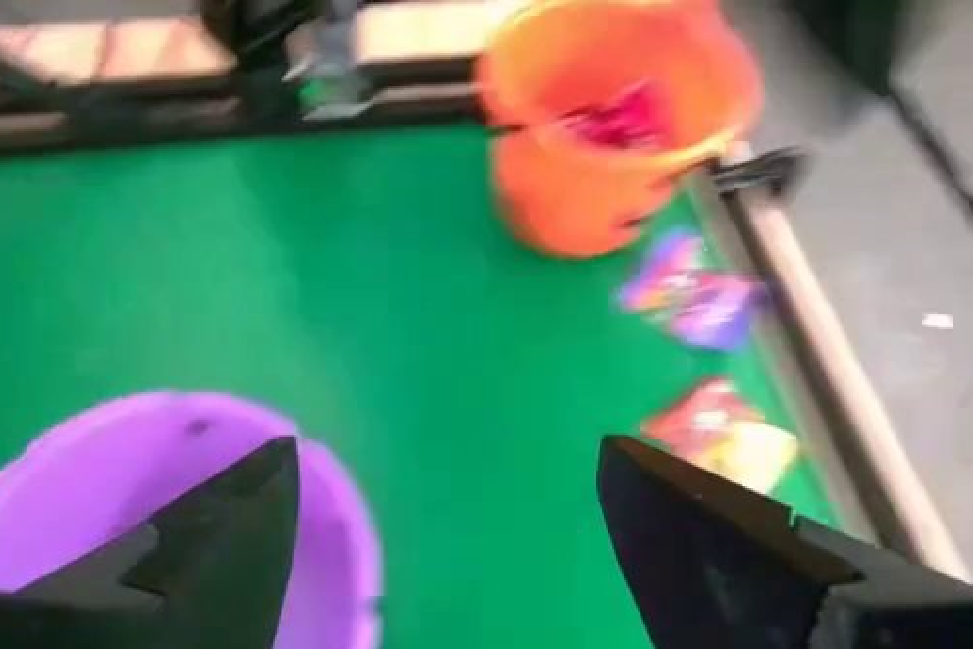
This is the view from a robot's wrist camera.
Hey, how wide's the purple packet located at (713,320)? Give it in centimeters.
That'd be about 5.1 centimeters.
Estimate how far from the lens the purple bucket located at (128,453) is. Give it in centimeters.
It's roughly 31.6 centimeters from the lens.
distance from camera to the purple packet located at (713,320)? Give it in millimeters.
Looks like 463 millimeters.
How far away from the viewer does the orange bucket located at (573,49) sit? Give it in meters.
0.472 meters or so.
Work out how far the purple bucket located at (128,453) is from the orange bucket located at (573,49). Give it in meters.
Around 0.413 meters, point to point.
